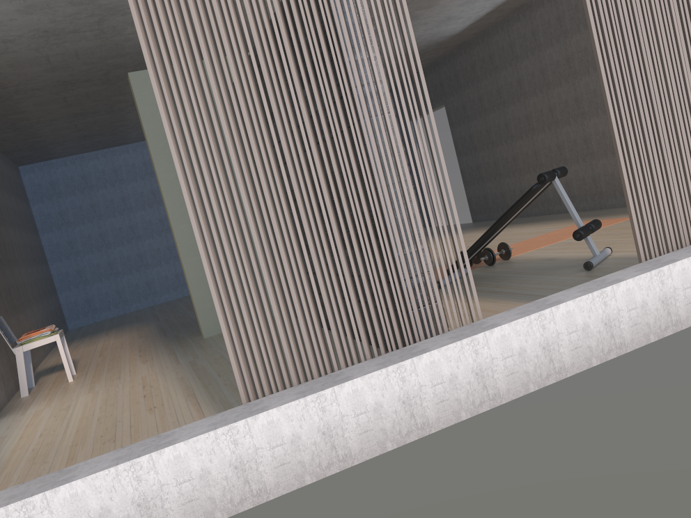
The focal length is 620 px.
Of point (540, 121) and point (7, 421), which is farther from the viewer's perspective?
point (540, 121)

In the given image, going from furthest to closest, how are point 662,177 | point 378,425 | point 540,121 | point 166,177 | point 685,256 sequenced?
point 540,121, point 166,177, point 662,177, point 685,256, point 378,425

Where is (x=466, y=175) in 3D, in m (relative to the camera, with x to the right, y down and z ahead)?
(2.03, -1.41, 10.36)

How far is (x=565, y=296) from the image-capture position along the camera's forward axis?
271 cm

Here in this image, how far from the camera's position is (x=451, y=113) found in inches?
405

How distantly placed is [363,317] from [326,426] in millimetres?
1598

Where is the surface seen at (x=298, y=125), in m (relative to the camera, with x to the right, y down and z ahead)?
(-0.30, -0.86, 4.00)

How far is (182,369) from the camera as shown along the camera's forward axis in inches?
183

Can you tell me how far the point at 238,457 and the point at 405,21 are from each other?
6.30 metres

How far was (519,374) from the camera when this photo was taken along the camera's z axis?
8.35ft

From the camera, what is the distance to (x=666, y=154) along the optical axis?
3.06 metres

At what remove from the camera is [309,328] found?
2462mm

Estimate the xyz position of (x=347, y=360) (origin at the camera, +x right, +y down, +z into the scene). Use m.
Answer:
(0.01, 0.41, 2.52)

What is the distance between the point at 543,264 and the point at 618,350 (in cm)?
242

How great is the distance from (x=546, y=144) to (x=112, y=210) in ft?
23.0

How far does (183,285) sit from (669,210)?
8.96 metres

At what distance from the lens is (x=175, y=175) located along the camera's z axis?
5.71 metres

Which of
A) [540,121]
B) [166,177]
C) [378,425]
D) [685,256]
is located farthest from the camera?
[540,121]

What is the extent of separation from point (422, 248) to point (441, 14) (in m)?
5.14

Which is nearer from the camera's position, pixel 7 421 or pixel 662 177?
pixel 662 177

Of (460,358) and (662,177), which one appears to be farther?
(662,177)

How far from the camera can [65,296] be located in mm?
10221

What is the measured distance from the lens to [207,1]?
232cm
